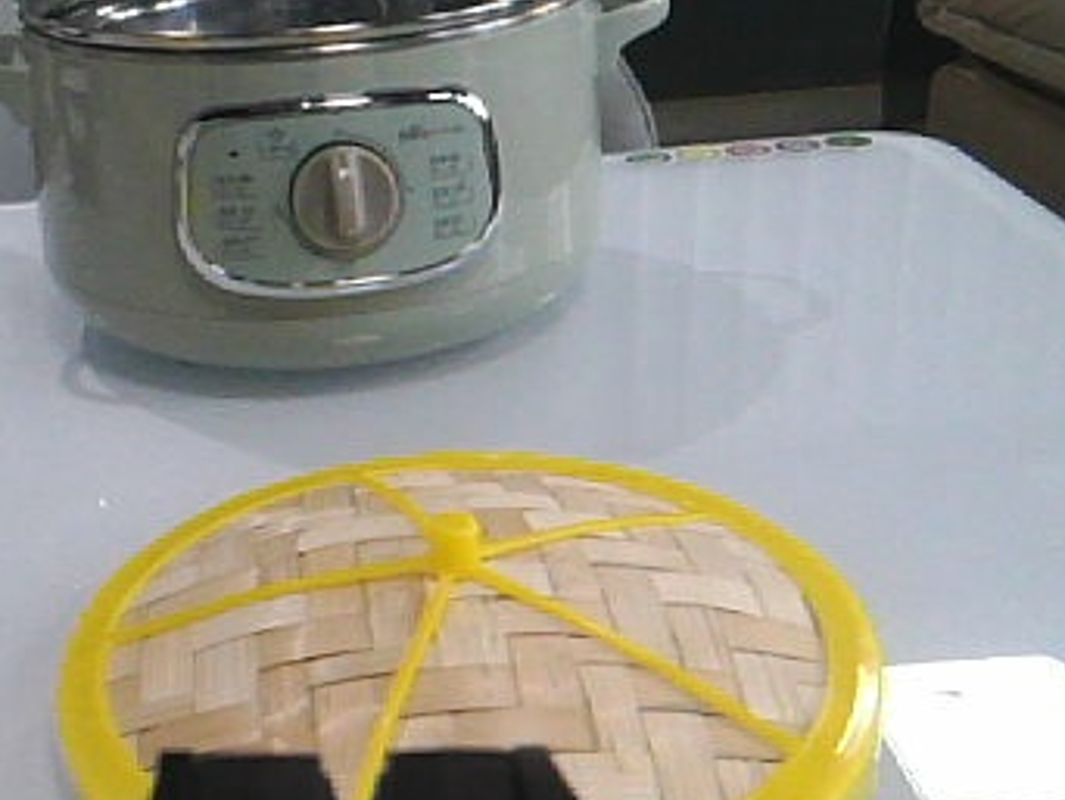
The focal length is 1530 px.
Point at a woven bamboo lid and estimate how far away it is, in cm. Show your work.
Location: (602, 614)
Edges: (83, 628), (874, 725)
Span in the image = √((874 - 83)² + (725 - 628)²) = 797 px
True span ≈ 21.2 cm
Distance from the camera = focal length × true span / span in the image = 1530 × 21.2 / 797 = 40.7 cm
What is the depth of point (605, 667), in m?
0.381
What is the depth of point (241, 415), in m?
0.603
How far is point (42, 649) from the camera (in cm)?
46.4
